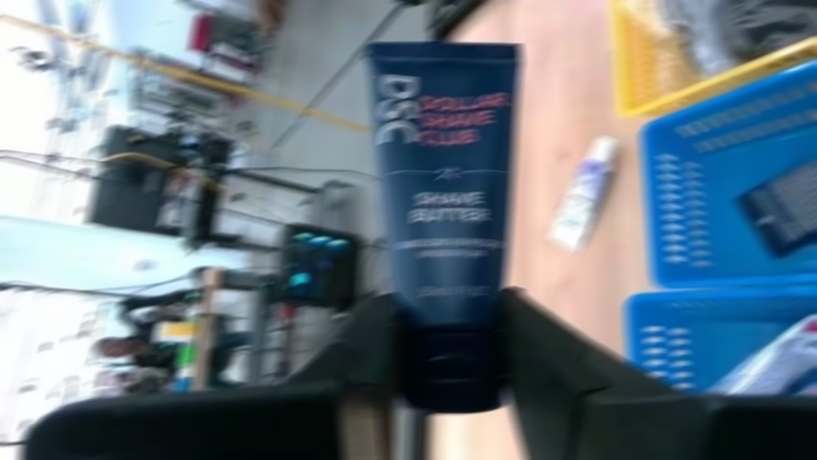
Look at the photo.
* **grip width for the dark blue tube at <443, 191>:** 3 centimeters
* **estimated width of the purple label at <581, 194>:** 3 centimeters
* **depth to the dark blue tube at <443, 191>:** 10 centimeters
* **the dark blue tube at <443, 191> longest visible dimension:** 10 centimeters
